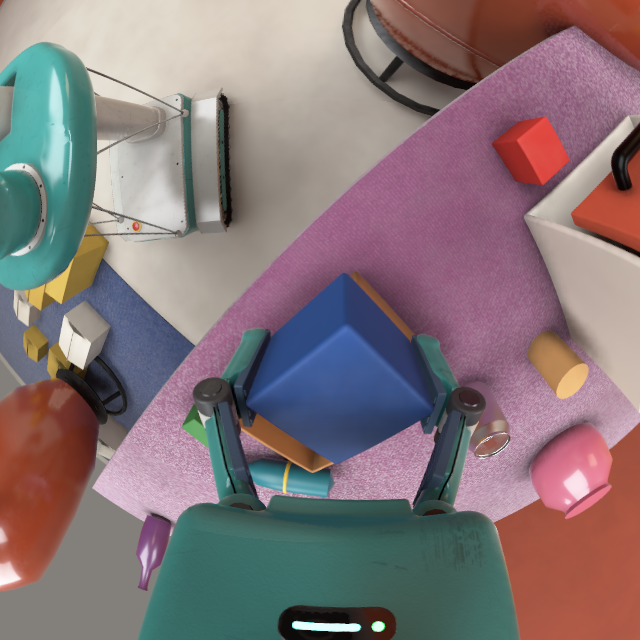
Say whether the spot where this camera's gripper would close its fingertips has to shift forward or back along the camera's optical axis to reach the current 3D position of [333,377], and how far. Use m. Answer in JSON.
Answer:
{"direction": "back", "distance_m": 0.047}

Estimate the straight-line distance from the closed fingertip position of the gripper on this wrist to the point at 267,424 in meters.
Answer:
0.277

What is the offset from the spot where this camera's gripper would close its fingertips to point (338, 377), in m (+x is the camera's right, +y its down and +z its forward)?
(-0.004, -0.002, -0.047)

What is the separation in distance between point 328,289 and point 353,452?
0.225 ft

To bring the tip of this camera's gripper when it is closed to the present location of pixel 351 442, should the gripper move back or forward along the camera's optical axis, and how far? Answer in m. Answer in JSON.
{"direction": "back", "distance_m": 0.032}

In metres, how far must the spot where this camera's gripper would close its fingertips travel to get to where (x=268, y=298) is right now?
0.192

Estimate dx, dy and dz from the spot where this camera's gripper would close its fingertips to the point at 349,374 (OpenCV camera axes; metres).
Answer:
(-0.001, -0.004, -0.048)

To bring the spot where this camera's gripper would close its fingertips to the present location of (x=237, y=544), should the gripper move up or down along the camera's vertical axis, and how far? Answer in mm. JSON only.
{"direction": "down", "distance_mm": 21}

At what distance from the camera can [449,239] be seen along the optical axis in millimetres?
264

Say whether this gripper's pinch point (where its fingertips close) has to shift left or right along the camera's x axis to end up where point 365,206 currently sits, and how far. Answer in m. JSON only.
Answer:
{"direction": "right", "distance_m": 0.034}

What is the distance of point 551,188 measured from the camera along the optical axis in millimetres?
219

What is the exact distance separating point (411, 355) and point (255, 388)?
6.6 cm

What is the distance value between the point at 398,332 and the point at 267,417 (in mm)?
68

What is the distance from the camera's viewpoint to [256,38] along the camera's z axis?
2.247 feet

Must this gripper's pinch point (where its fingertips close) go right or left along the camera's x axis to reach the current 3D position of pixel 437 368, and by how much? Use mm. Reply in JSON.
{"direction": "right", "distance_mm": 39}

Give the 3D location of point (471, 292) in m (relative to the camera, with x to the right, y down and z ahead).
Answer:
(0.172, -0.031, 0.289)

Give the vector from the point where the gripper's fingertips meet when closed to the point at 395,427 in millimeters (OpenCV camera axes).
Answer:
(18, 19, -37)

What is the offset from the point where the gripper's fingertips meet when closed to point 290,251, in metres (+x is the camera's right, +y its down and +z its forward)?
(-0.040, -0.091, 0.148)

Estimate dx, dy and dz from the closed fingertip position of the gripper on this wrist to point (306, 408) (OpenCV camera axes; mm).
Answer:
(-15, 10, -40)

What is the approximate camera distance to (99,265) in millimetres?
1169
